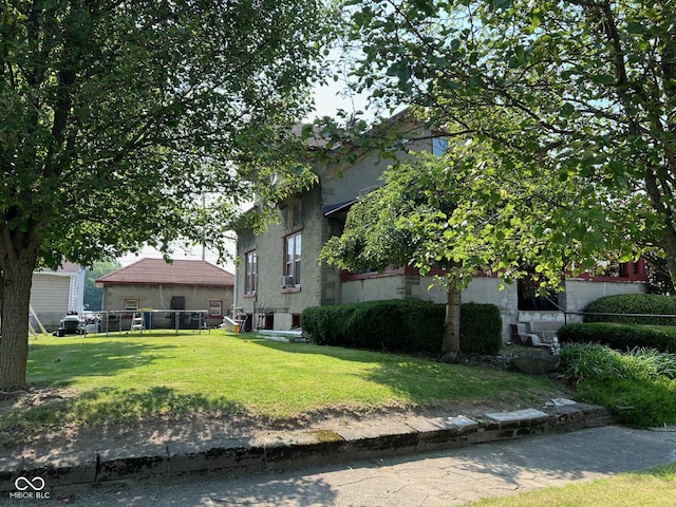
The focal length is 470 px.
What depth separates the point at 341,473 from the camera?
451 cm

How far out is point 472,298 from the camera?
13.0 meters

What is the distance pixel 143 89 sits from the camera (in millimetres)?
5613

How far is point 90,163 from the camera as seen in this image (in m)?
5.42

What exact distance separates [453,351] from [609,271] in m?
3.52

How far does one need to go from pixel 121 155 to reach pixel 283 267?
45.0 feet

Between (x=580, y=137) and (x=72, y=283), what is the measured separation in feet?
96.7

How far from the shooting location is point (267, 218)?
26.3 ft

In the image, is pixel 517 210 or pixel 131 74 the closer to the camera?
pixel 517 210

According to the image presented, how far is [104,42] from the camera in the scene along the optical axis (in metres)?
5.72

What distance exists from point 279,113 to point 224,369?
4134 mm

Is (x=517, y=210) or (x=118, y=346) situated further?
(x=118, y=346)

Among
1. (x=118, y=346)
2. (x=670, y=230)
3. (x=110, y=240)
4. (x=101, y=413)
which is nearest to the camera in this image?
(x=670, y=230)

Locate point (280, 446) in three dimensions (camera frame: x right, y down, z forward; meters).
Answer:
(-0.55, 1.85, 4.53)

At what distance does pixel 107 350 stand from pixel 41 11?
323 inches

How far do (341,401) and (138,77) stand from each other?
4617 millimetres

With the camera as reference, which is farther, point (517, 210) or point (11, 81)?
point (11, 81)

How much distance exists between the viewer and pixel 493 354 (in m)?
11.2

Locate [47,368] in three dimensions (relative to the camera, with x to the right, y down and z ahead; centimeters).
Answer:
(-516, 203, 838)

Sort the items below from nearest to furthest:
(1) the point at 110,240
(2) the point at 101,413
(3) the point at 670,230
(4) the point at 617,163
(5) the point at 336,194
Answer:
(4) the point at 617,163, (3) the point at 670,230, (2) the point at 101,413, (1) the point at 110,240, (5) the point at 336,194

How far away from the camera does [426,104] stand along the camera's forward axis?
340 centimetres

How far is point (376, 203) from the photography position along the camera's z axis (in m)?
10.6

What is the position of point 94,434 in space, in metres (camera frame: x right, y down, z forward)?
(-2.36, 1.76, 4.58)
